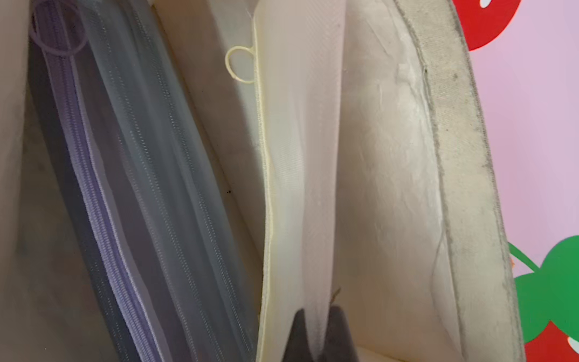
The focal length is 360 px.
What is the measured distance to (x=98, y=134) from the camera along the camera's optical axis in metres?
0.173

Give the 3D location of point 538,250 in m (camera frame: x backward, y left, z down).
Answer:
(-0.275, -0.192, 0.049)

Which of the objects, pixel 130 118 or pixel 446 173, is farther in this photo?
pixel 446 173

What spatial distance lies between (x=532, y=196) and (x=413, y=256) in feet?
0.427

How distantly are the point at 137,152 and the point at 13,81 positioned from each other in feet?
0.191

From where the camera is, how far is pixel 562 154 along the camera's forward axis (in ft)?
0.818

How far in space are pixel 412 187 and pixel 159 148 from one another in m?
0.143

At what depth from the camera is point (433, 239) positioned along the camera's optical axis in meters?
0.210

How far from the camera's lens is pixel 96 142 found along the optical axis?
0.566ft

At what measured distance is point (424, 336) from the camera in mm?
213

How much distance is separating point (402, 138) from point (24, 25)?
190 mm

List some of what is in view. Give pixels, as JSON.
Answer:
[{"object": "cream pencil pouch", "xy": [309, 60]}]

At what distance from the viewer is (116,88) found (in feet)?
0.563

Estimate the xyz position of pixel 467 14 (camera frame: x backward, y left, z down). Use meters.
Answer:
(-0.280, -0.150, -0.130)

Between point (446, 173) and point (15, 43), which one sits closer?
point (15, 43)

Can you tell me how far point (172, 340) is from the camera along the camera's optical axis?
200mm

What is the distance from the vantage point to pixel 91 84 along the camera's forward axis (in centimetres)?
16.7
